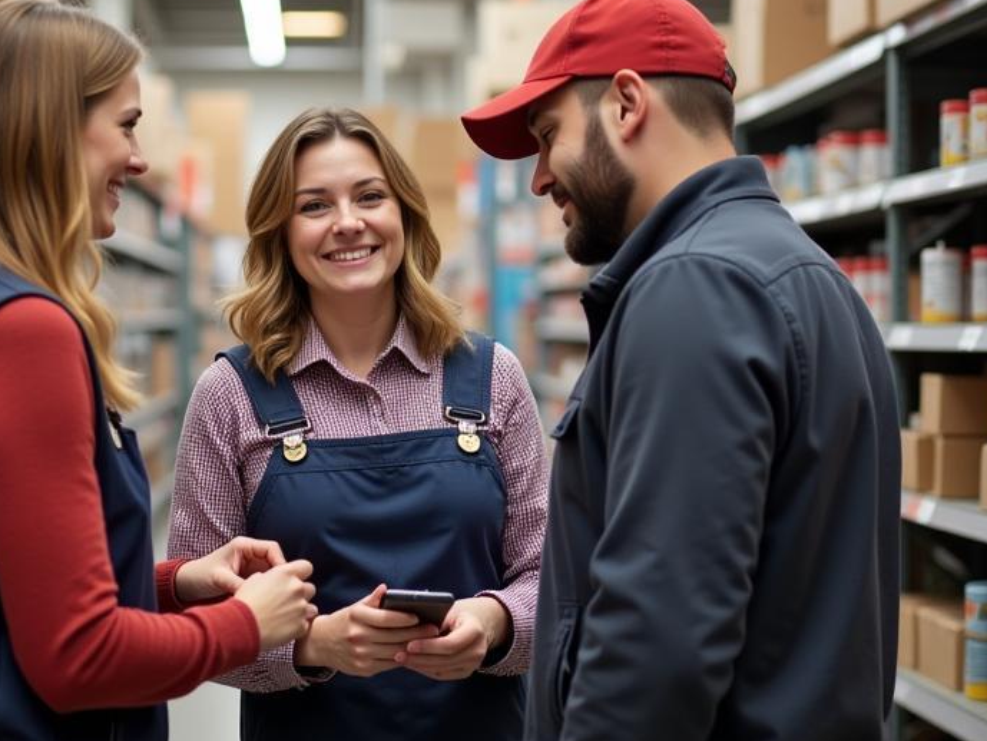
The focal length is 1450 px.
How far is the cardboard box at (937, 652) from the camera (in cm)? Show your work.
Edges: (939, 604), (939, 686)
Actual size: about 20.2 cm
Apparent size = 686 - 604 = 82 px
Depth = focal length * actual size / apparent size = 1450 * 20.2 / 82 = 357.2 cm
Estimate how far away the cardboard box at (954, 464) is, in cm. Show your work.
Edges: (957, 436), (957, 500)
Actual size: about 15.9 cm
Apparent size = 500 - 436 = 64 px
Depth = focal length * actual size / apparent size = 1450 * 15.9 / 64 = 360.2 cm
